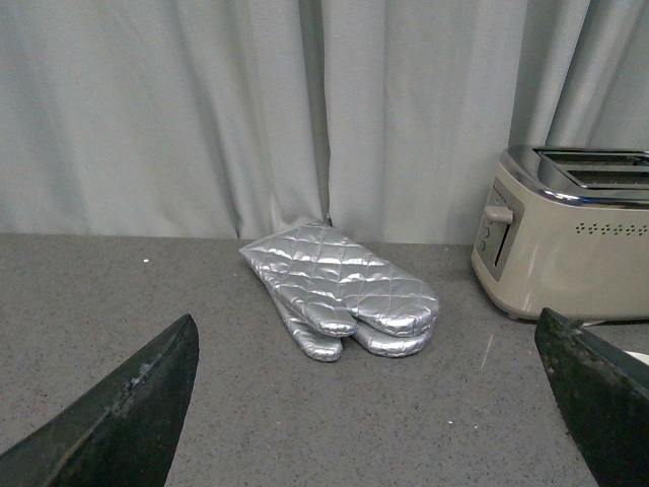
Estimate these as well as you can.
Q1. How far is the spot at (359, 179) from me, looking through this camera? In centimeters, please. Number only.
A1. 60.3

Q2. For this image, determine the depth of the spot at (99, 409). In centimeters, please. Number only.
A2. 6.7

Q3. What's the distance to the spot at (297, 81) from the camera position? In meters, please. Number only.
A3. 0.533

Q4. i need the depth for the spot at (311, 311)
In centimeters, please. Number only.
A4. 45.9

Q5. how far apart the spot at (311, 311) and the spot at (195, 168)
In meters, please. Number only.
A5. 0.306

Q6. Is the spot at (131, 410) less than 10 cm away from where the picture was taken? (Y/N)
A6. Y.

